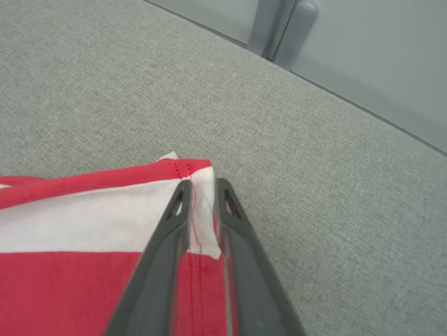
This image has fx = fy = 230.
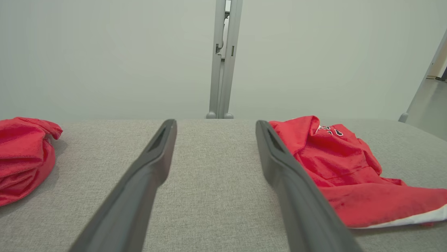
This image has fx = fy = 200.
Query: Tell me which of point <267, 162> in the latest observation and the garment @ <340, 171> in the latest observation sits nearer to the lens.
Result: Point <267, 162> in the latest observation.
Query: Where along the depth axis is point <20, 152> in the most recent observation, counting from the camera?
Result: 205 mm.
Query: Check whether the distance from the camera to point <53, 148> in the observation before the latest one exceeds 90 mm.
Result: Yes.
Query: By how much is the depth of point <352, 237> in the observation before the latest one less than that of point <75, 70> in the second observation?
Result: 428 mm.
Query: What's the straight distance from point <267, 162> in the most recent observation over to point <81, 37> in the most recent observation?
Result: 731 mm.
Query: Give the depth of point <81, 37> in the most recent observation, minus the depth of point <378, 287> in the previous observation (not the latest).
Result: 396 mm.
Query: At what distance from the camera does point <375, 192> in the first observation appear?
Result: 197 mm.
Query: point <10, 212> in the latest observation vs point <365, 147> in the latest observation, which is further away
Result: Point <365, 147> in the latest observation.
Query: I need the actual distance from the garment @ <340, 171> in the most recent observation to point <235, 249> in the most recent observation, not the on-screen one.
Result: 180 mm.
